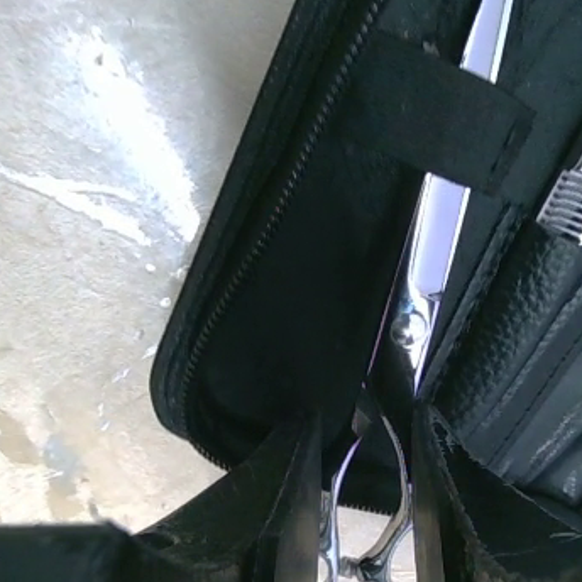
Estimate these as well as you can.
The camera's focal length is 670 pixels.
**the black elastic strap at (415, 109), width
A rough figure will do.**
19 millimeters

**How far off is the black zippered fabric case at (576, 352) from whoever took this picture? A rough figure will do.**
156 millimeters

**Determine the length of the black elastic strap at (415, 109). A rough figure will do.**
36 millimeters

